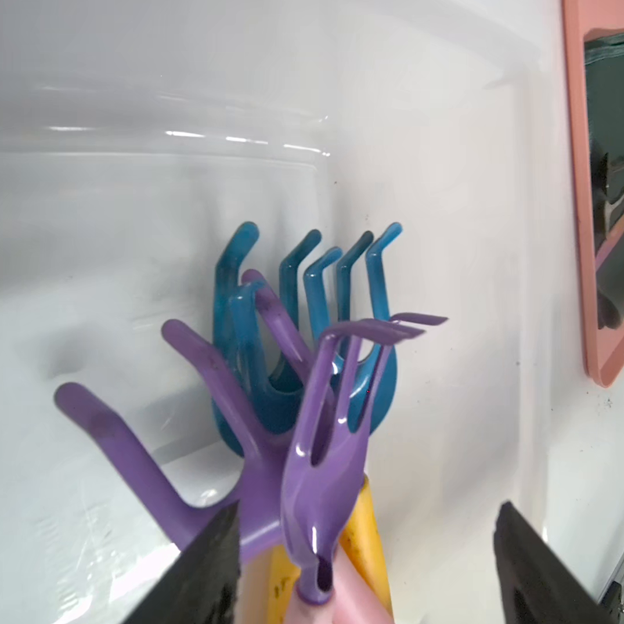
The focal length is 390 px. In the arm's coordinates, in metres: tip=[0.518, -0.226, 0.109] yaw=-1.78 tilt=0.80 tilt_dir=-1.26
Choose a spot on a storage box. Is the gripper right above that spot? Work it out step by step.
Storage box: at (179, 140)
Going straight down, the gripper lands at: (296, 466)
Error right in the picture ≈ -0.014 m
Error up in the picture ≈ 0.099 m
Picture right, in the arm's axes = (cos(yaw), sin(yaw)) = (cos(-1.78), sin(-1.78)) = (-0.208, -0.978)
Picture up, in the arm's axes = (-sin(yaw), cos(yaw)) = (0.978, -0.208)
Move = error right × picture right + error up × picture up = -0.014 × (-0.208, -0.978) + 0.099 × (0.978, -0.208) = (0.100, -0.007) m
New position = tip + move = (0.518, -0.226) + (0.100, -0.007) = (0.618, -0.233) m
Length of the move = √(0.100² + (-0.007)²) = 0.100 m
Lined up (within 0.02 m)? 0.100 ≥ 0.02, so no
